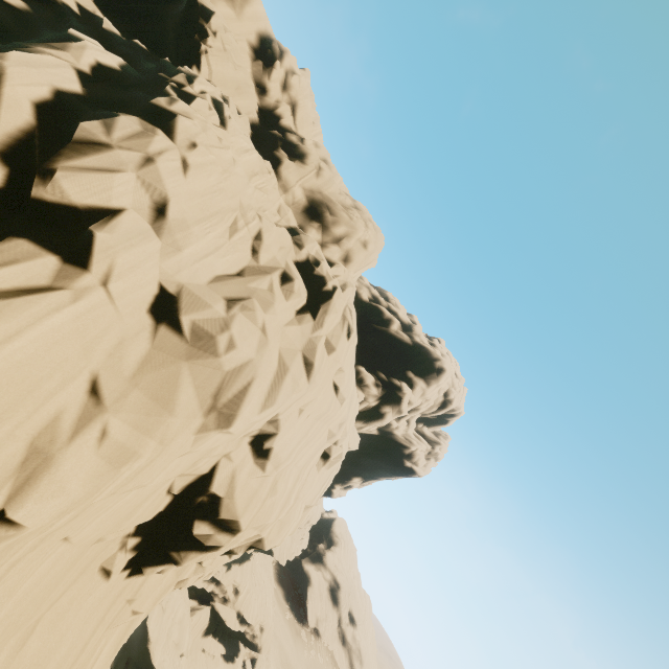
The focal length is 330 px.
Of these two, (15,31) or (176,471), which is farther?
(15,31)

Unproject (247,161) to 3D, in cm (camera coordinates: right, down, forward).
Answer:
(-451, -894, 1728)

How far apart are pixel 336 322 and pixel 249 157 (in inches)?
386

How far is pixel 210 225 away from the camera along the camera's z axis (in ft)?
40.8

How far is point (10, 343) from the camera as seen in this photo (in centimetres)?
695

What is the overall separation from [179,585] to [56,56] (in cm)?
1982

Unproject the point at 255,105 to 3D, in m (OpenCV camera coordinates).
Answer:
(-5.62, -16.34, 23.83)

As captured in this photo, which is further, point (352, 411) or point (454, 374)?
point (454, 374)

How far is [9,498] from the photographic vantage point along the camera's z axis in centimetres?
628

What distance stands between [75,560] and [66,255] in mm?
8374

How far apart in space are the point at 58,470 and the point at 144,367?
305cm

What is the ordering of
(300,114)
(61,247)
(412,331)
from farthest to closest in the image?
(412,331)
(300,114)
(61,247)

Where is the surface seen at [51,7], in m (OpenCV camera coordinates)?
(-11.56, -13.36, 13.68)

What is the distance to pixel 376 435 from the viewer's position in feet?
130

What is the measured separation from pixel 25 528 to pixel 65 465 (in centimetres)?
122

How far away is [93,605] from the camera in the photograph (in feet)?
35.2

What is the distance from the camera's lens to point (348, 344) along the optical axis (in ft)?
56.0

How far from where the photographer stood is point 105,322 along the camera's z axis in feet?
28.8

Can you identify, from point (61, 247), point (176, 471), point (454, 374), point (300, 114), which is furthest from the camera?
point (454, 374)

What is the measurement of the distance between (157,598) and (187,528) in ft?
13.3

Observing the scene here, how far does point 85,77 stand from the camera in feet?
35.9

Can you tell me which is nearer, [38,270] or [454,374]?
[38,270]

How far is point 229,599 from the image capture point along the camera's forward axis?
46.7 metres
